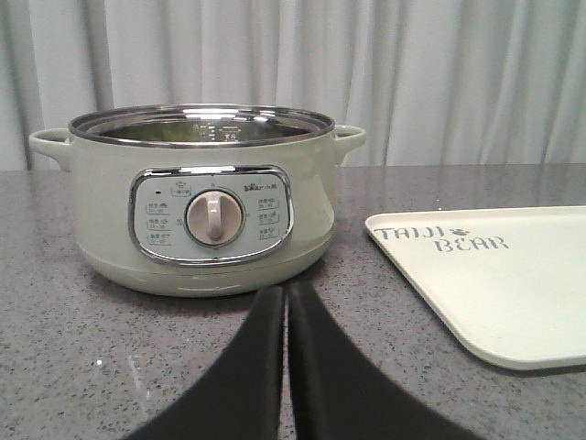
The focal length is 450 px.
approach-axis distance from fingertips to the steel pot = 19.3 cm
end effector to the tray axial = 26.4 cm
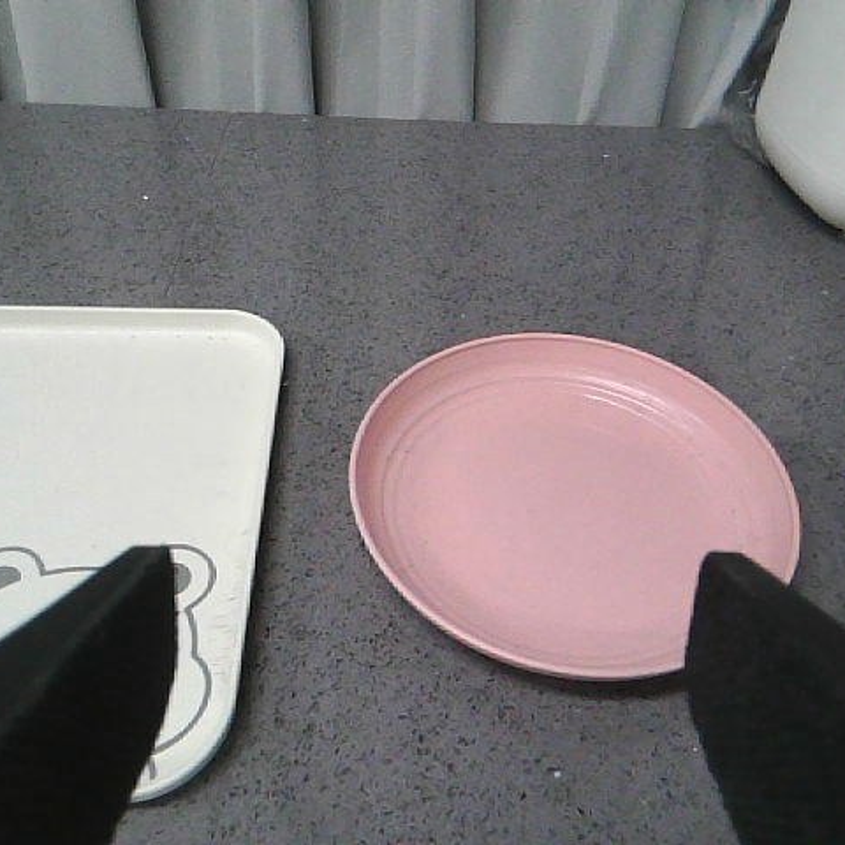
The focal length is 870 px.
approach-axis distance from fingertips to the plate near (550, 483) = 27.1 cm
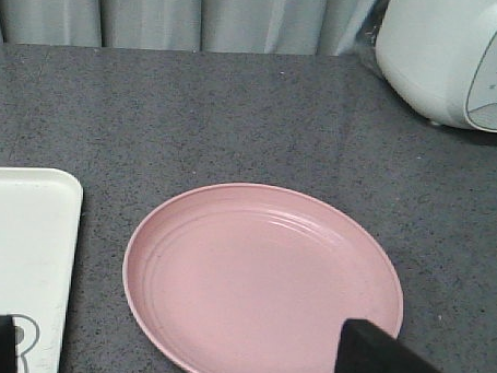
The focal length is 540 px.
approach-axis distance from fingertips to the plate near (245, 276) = 27.1 cm
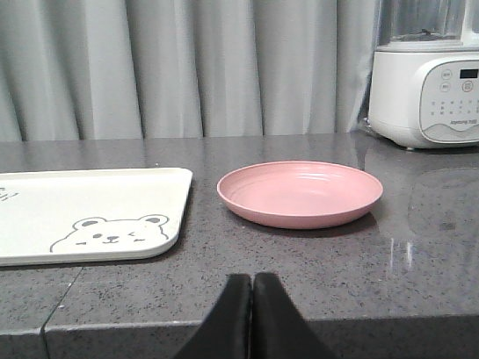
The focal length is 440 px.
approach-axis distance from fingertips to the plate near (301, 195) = 41.4 cm
